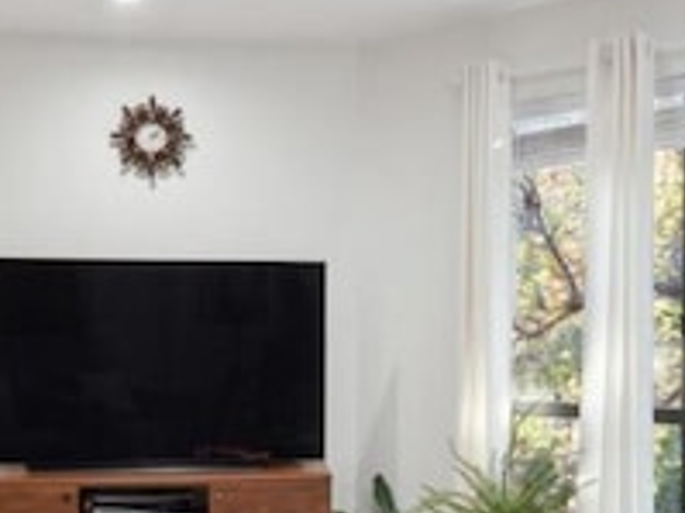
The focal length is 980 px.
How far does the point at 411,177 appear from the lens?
4.68 m

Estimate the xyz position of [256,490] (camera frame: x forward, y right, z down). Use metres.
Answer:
(4.18, -0.37, 1.02)

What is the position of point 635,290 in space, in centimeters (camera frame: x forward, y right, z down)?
(381, 114, 14)

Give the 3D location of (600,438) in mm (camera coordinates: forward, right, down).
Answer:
(3828, 1026, 732)

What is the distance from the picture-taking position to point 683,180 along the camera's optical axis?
156 inches

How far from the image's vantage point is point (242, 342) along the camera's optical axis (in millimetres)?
4424

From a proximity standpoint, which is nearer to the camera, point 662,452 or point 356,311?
point 662,452

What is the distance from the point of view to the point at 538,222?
442 centimetres

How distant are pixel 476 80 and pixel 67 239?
2028 mm

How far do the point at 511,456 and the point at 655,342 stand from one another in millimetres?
797

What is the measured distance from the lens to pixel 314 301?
4.48 metres

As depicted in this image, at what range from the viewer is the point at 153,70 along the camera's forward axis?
4803 mm

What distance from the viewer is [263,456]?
440cm

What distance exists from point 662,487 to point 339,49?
2.52 metres

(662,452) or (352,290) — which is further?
(352,290)

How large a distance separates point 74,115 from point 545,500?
10.2 ft

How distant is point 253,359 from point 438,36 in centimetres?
171

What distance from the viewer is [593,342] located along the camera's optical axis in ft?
12.8

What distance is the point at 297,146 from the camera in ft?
15.8

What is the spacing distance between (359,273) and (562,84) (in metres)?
1.31
